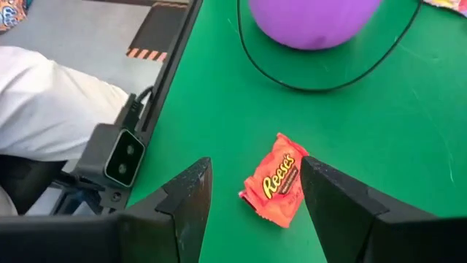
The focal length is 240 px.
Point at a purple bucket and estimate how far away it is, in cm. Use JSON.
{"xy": [309, 25], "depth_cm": 24.4}
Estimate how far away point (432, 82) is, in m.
0.270
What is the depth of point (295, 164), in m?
0.219
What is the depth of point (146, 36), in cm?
147.4
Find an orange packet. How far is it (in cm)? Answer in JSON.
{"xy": [273, 193], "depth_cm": 20.0}
